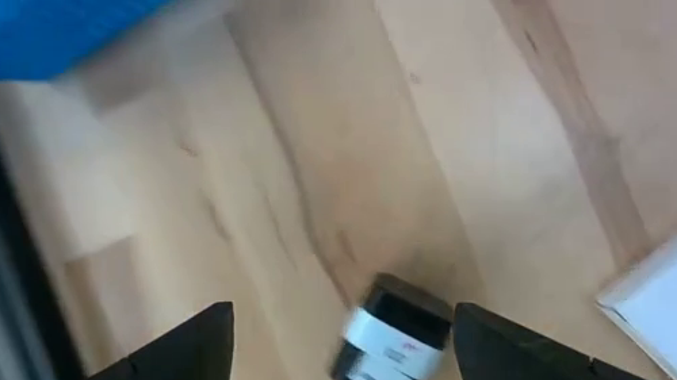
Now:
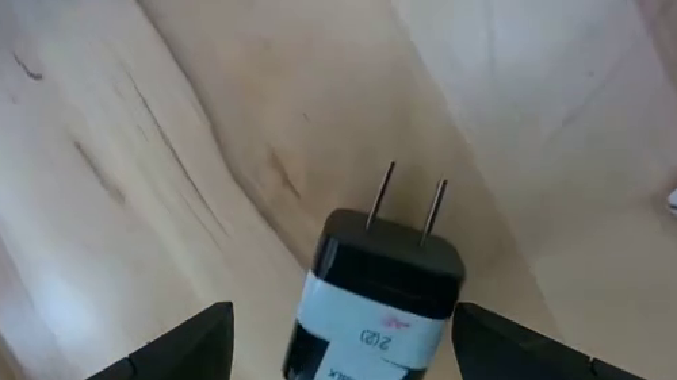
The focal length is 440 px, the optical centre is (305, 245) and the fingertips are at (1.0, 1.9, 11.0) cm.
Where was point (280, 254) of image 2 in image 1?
[333, 295]
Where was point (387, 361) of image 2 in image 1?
[401, 372]
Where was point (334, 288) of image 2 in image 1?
[375, 318]
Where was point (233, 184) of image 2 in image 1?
[309, 243]
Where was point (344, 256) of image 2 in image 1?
[385, 300]
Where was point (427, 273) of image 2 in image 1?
[435, 320]
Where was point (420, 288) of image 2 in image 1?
[429, 326]
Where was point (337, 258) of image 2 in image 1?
[380, 301]
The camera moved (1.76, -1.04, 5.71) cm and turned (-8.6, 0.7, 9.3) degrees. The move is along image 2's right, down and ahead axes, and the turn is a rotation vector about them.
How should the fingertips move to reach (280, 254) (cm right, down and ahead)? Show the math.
In image 1: (333, 295)
Lens distortion: small
Without the rotation = (333, 295) rotated by (8.6, -0.7, -9.3) degrees = (330, 224)
Parallax in x = 330 - 280 = 50 px
Pixels from centre = 330 - 305 = 25 px
Depth = (focal length * move right - pixels from centre * move ahead) / parallax = (440 * 1.76 - 25 * 5.71) / 50 = (774.4 - 142.75) / 50 = 631.65 / 50 = 12.6 cm
Right of the camera = (x - centre x) * depth / focal length = (280 - 305) * 12.6 / 440 = -0.7 cm
Down from the camera = (y - centre y) * depth / focal length = (254 - 245) * 12.6 / 440 = 0.3 cm
Offset = (right, down, depth) - fingertips = (-0.7, 0.3, 12.6) - (1.0, 1.9, 11.0) = (-1.7, -1.6, 1.6) cm
If I closed now, would that point be between the fingertips? no
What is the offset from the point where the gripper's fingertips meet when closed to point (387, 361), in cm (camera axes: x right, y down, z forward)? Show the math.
In image 1: (401, 372)
Lens distortion: small
Without the rotation = (401, 372) rotated by (8.6, -0.7, -9.3) degrees = (406, 287)
Parallax in y = 287 - 361 = -74 px
Pixels from centre = 287 - 245 = 42 px
Depth = (focal length * move down - pixels from centre * move ahead) / parallax = (440 * (-1.04) - 42 * 5.71) / (-74) = (-457.6 - 239.82) / (-74) = -697.42 / (-74) = 9.4 cm
Right of the camera = (x - centre x) * depth / focal length = (387 - 305) * 9.4 / 440 = 1.8 cm
Down from the camera = (y - centre y) * depth / focal length = (361 - 245) * 9.4 / 440 = 2.5 cm
Offset = (right, down, depth) - fingertips = (1.8, 2.5, 9.4) - (1.0, 1.9, 11.0) = (0.8, 0.6, -1.6) cm
If I closed now, would that point be between the fingertips? yes
